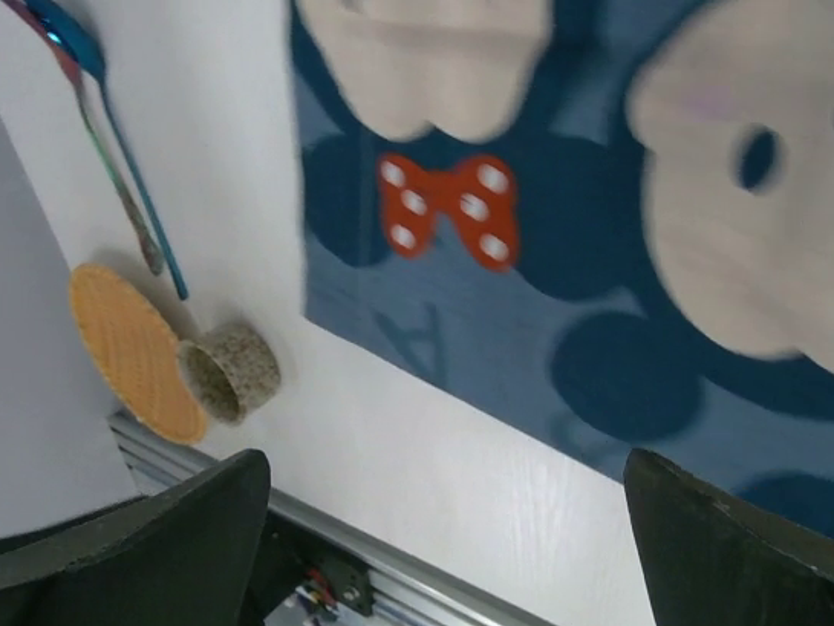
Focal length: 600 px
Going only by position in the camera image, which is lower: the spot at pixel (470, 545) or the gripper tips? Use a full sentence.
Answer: In the camera image, the spot at pixel (470, 545) appears lower than the gripper tips.
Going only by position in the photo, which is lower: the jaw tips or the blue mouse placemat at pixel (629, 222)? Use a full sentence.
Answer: In the photo, the jaw tips appear lower than the blue mouse placemat at pixel (629, 222).
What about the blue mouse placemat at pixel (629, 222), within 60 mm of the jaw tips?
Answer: no
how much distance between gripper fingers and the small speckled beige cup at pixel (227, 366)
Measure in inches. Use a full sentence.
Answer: The small speckled beige cup at pixel (227, 366) sits 12.2 in from the gripper's fingertips.
